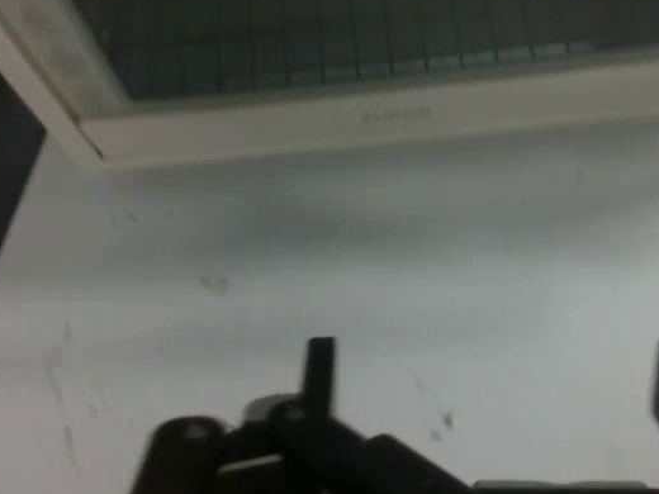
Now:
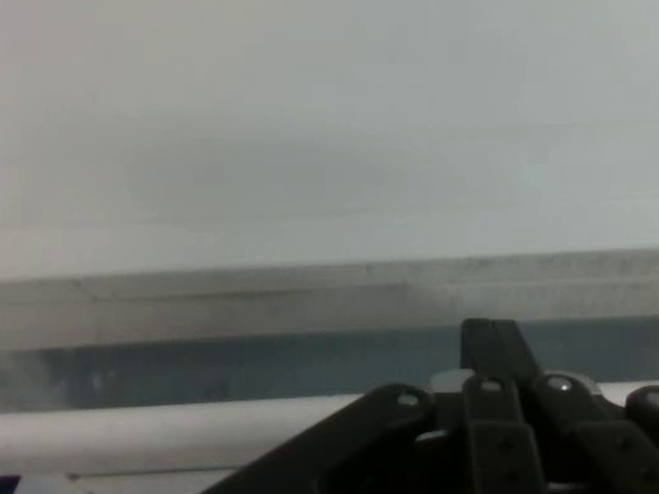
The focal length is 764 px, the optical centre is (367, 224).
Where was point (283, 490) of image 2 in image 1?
on the gripper
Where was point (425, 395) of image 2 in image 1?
on the gripper
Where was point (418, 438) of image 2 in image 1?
moved
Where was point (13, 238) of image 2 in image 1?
out of view
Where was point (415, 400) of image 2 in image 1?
on the gripper
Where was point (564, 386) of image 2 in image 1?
on the gripper
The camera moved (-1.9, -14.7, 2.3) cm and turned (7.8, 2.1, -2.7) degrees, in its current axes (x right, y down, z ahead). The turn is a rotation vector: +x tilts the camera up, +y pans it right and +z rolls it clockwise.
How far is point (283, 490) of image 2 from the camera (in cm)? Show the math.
Same point in image 1: it moves with the camera, so can't triangulate
Estimated depth ≈ 10.6 cm
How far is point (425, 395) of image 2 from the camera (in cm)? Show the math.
Same point in image 1: it moves with the camera, so can't triangulate
Estimated depth ≈ 13.5 cm
